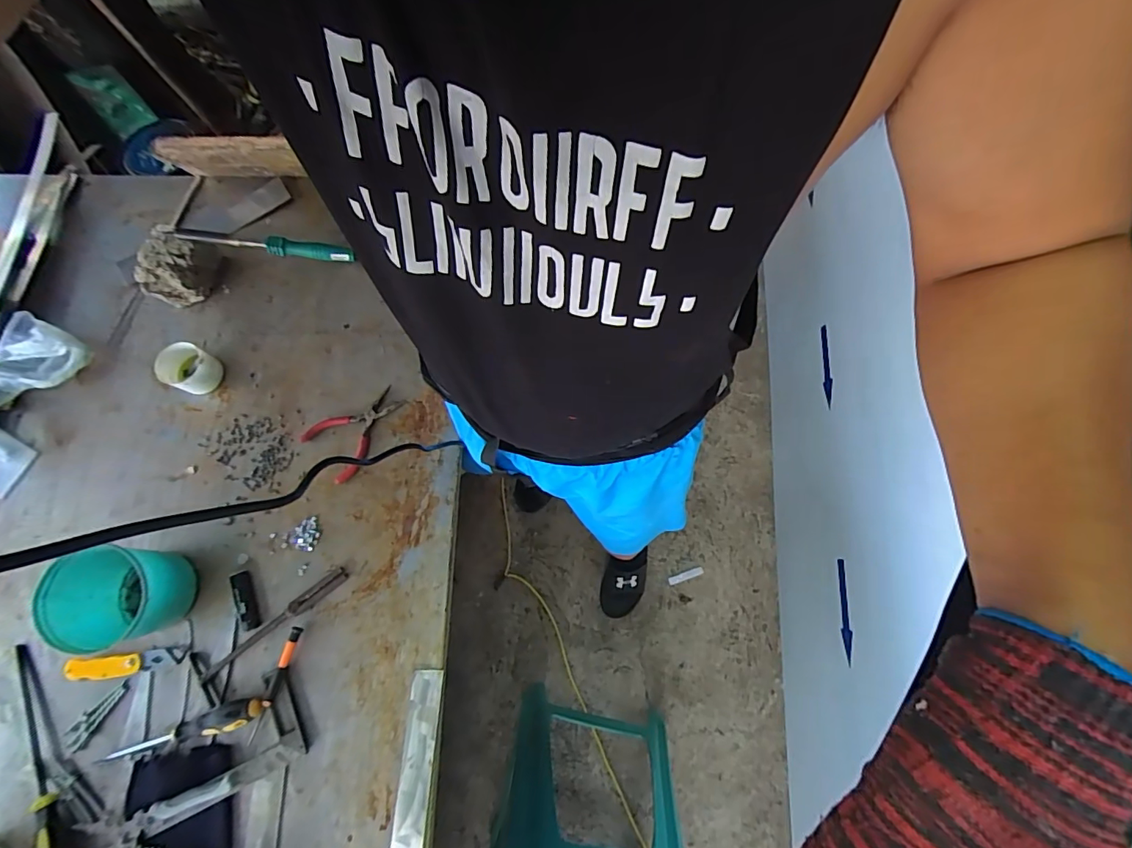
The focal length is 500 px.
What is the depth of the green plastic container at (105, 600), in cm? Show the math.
Edges: (32, 619), (196, 569)
Physical span parallel to the image plane ≈ 21.7 cm
Span in pixels = sqrt((196 - 32)^2 + (619 - 569)^2) = 171 px
Distance from the camera = focal length * physical span / span in pixels = 500 * 21.7 / 171 = 63.5 cm
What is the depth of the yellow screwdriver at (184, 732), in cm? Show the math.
Edges: (110, 762), (261, 698)
Physical span parallel to the image plane ≈ 20.5 cm
Span in pixels = sqrt((261 - 110)^2 + (762 - 698)^2) = 164 px
Distance from the camera = focal length * physical span / span in pixels = 500 * 20.5 / 164 = 62.5 cm
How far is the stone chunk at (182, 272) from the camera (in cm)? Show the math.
Edges: (137, 251), (214, 287)
Physical span parallel to the image plane ≈ 13.3 cm
Span in pixels = sqrt((214 - 137)^2 + (287 - 251)^2) = 85 px
Distance from the camera = focal length * physical span / span in pixels = 500 * 13.3 / 85 = 78.2 cm
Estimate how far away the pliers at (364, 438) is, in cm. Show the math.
Edges: (300, 439), (405, 402)
Physical span parallel to the image plane ≈ 16.6 cm
Span in pixels = sqrt((405 - 300)^2 + (439 - 402)^2) = 111 px
Distance from the camera = focal length * physical span / span in pixels = 500 * 16.6 / 111 = 74.8 cm
